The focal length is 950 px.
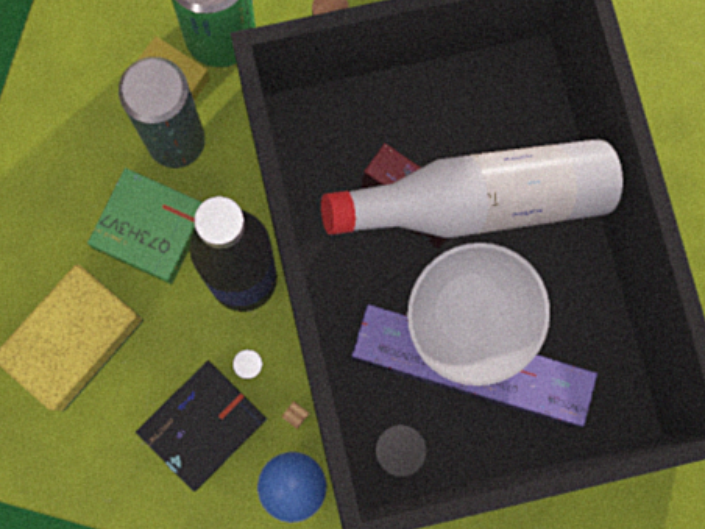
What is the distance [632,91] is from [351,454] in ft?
1.224

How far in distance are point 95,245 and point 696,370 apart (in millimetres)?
495

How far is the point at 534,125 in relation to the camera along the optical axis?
868 mm

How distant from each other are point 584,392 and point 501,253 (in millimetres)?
137

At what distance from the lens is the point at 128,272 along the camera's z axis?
83.1 centimetres

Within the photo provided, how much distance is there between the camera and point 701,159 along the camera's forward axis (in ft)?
2.862

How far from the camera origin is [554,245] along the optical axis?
0.849 meters

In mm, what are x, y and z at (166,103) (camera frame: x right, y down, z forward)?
(-141, -122, 720)

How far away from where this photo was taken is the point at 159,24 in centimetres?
87.2

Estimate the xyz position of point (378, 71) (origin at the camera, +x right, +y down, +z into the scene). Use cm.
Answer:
(2.3, -17.5, 86.9)

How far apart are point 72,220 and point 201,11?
223 millimetres

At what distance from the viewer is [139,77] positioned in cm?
72.2

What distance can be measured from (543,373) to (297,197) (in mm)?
261

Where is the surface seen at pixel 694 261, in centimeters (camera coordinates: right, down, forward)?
(30.4, -0.3, 85.6)

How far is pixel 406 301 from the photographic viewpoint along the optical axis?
0.834 metres

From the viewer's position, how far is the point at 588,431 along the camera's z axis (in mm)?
822

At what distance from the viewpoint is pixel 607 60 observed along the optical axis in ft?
2.512
